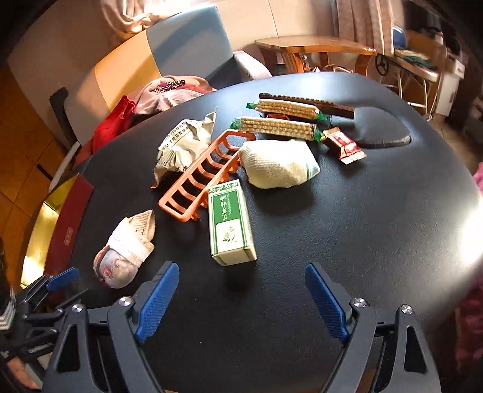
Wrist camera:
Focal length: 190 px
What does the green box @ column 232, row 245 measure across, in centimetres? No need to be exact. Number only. 3
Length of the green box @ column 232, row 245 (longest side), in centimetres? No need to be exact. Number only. 7
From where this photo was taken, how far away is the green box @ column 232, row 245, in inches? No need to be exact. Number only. 6
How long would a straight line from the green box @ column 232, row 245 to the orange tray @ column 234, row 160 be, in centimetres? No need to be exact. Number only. 11
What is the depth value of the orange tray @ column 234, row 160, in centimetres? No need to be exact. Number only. 20
